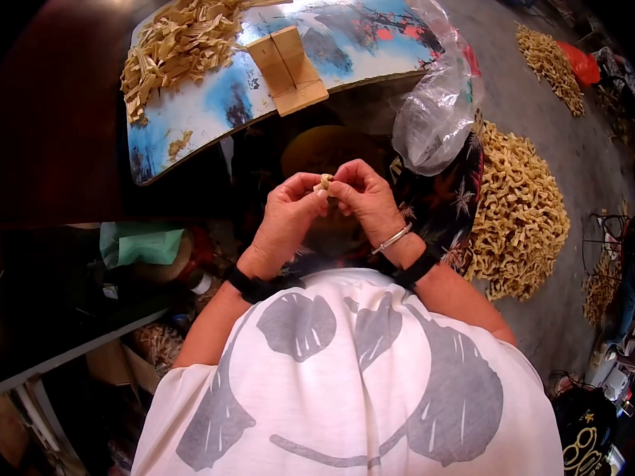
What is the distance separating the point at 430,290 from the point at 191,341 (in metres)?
0.324

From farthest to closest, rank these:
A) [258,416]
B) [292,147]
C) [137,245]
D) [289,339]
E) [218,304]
1. [292,147]
2. [137,245]
3. [218,304]
4. [289,339]
5. [258,416]

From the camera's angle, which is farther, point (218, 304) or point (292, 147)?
point (292, 147)

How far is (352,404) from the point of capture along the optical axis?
0.438ft

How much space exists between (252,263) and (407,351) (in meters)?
0.205

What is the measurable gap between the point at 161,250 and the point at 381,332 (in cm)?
68.8

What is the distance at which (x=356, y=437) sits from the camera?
0.365 feet

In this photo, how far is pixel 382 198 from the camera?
0.309 metres

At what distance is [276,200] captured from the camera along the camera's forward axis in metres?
0.312

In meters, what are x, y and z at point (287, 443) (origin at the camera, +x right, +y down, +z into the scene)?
(-0.018, 0.124, 0.108)

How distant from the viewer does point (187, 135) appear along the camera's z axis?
327 millimetres

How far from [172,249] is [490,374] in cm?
80.6

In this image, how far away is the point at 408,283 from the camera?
1.032 feet

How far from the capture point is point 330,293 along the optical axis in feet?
0.851

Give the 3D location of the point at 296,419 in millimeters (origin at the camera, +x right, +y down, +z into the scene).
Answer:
(-13, 116, 124)

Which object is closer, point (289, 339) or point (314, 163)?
point (289, 339)

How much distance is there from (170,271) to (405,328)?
2.464 ft

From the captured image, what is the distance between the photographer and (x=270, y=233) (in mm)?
299

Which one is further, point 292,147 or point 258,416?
point 292,147

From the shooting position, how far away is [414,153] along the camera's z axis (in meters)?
0.322

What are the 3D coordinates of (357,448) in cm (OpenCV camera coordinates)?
(2.5, 12.4, 10.4)

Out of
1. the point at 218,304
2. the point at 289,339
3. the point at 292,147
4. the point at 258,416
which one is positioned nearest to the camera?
the point at 258,416

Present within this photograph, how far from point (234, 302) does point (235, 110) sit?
0.277 metres
